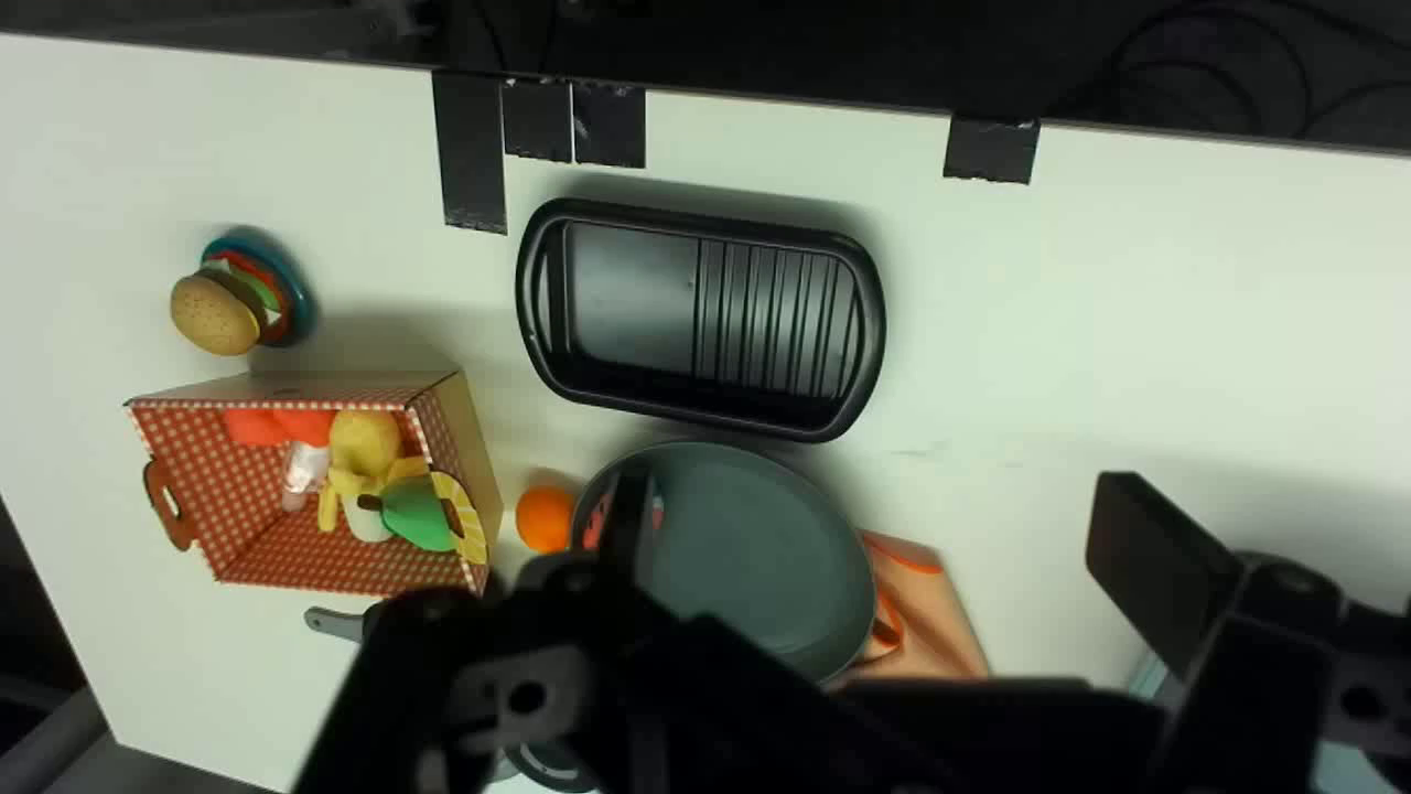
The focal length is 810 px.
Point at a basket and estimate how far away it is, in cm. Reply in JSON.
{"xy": [397, 567], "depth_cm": 69.7}
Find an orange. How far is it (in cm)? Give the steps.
Location: (544, 517)
Edges: (515, 519), (571, 519)
Apparent span = 571 − 515 = 56 px
Real span ≈ 4.7 cm
Distance from the camera = focal length × real span ÷ apparent span = 810 × 4.7 ÷ 56 = 68.0 cm
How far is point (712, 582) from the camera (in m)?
0.682
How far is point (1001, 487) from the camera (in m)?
0.583
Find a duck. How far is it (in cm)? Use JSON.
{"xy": [363, 444], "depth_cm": 64.1}
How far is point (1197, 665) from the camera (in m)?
0.091
